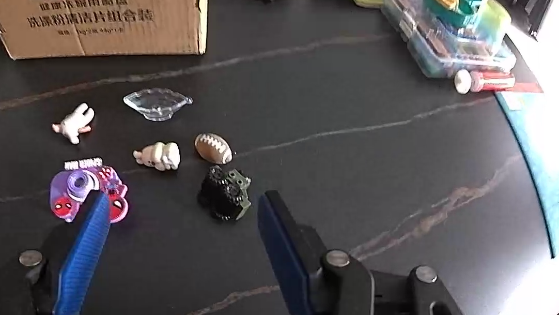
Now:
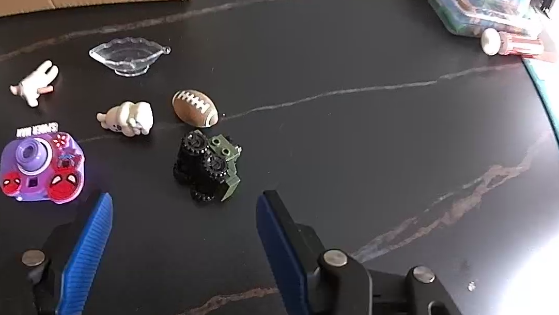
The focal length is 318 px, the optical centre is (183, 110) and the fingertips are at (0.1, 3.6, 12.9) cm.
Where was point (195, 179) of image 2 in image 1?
[216, 203]
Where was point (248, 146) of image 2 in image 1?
[254, 178]
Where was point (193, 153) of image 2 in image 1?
[216, 184]
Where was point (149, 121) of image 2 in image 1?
[177, 158]
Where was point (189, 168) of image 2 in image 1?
[212, 195]
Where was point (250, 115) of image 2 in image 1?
[256, 153]
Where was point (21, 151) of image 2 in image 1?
[72, 181]
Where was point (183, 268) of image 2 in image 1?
[207, 271]
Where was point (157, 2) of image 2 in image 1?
[177, 55]
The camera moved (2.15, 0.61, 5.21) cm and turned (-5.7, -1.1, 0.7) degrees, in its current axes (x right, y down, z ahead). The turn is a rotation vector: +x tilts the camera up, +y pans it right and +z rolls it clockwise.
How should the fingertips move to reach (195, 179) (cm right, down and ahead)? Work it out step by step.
In image 1: (216, 203)
Lens distortion: small
With the camera's turn undone = (216, 203) rotated by (5.7, 1.1, -0.7) degrees = (222, 169)
Shift in x = 222 - 195 = 27 px
Pixels from centre = 222 - 183 = 39 px
Depth = (focal length * move right - pixels from centre * move ahead) / shift = (318 * 2.15 - 39 * 5.21) / 27 = (683.7 - 203.19) / 27 = 480.51 / 27 = 17.8 cm
Right of the camera = (x - centre x) * depth / focal length = (195 - 183) * 17.8 / 318 = 0.7 cm
Down from the camera = (y - centre y) * depth / focal length = (179 - 110) * 17.8 / 318 = 3.9 cm
From the fingertips = (right, down, depth) - fingertips = (0.7, 3.9, 17.8) - (0.1, 3.6, 12.9) = (0.6, 0.3, 4.9) cm
Between the fingers? no
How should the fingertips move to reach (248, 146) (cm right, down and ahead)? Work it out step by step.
In image 1: (254, 178)
Lens distortion: too large to triangulate
Depth ≈ 19.2 cm
Right of the camera = (x - centre x) * depth / focal length = (248 - 183) * 19.2 / 318 = 3.9 cm
Down from the camera = (y - centre y) * depth / focal length = (146 - 110) * 19.2 / 318 = 2.2 cm
From the fingertips = (right, down, depth) - fingertips = (3.9, 2.2, 19.2) - (0.1, 3.6, 12.9) = (3.8, -1.4, 6.3) cm
Between the fingers? no
